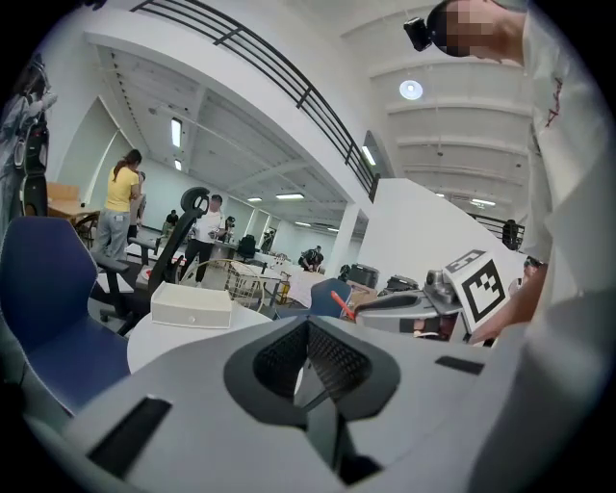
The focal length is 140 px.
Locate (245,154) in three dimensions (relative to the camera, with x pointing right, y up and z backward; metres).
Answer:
(-1.371, 2.063, -2.794)

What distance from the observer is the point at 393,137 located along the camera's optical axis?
413.9 cm

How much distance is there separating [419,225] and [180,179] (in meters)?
7.57

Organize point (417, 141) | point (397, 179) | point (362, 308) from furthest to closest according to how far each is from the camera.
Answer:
point (417, 141), point (397, 179), point (362, 308)

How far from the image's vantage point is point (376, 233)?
139.35 inches

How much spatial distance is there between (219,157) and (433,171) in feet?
25.99

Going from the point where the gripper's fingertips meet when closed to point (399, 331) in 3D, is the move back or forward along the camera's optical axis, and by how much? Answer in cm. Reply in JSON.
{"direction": "forward", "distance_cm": 3.3}

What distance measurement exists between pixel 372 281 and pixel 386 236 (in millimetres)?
1314

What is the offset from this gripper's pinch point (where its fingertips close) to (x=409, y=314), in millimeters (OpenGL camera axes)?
(112, -26, -30)

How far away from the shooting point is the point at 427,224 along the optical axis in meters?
2.84

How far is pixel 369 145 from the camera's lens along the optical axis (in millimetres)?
4282

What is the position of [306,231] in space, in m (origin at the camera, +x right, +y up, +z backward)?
(-0.028, 0.612, -5.907)

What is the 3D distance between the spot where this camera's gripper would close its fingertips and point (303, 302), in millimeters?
1827

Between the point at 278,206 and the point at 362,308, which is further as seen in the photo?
the point at 278,206

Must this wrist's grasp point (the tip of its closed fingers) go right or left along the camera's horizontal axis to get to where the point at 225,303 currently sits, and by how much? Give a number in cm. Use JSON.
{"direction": "left", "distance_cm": 27.7}

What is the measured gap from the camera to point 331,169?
7.555 ft

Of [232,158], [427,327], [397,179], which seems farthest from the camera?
[397,179]

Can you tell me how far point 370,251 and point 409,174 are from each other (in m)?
5.26

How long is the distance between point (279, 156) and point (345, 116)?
1.84m

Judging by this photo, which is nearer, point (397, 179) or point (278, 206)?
point (397, 179)

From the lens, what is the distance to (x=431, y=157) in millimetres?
4132

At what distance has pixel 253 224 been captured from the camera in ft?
17.81

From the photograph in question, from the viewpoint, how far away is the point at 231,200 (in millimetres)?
5121

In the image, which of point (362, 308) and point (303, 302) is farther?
point (303, 302)

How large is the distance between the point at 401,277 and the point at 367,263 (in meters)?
1.15

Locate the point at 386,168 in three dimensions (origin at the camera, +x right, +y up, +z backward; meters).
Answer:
(3.196, 3.134, -5.031)

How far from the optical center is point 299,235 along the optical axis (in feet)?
19.33
